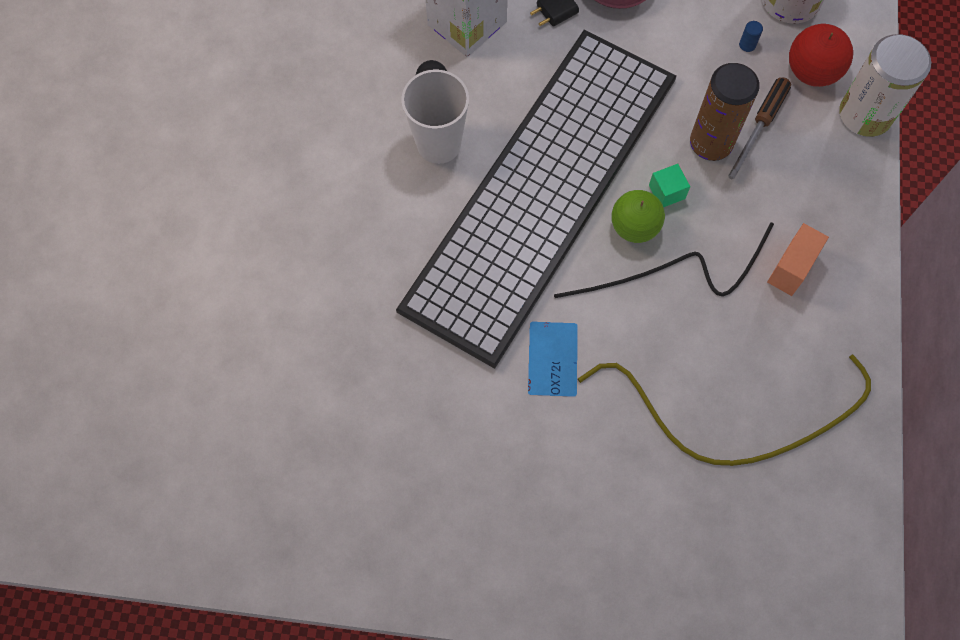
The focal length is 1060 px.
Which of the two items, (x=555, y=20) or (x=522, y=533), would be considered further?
(x=555, y=20)

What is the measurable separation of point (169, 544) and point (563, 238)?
54.6 cm

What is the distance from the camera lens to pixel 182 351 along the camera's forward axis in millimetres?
1189

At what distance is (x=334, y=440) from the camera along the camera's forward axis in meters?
1.154

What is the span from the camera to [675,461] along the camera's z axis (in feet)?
3.754

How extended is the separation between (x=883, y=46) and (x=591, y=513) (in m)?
0.610

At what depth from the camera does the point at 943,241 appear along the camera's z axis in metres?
1.809

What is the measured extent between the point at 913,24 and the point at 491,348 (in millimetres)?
1731

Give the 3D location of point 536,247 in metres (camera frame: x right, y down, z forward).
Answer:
(0.065, -0.083, 1.212)

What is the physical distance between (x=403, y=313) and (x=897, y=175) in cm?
61.0

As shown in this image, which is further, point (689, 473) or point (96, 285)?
point (96, 285)

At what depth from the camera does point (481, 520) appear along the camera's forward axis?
112.4 cm

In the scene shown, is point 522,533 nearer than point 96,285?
Yes

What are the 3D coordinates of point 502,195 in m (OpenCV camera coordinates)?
(0.026, -0.145, 1.235)

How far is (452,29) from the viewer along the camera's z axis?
50.81 inches

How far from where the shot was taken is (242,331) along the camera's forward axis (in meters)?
1.197

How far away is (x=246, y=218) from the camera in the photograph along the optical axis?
124.5 centimetres

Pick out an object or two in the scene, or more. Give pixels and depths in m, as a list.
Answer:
- keyboard [536, 199]: 1.236 m
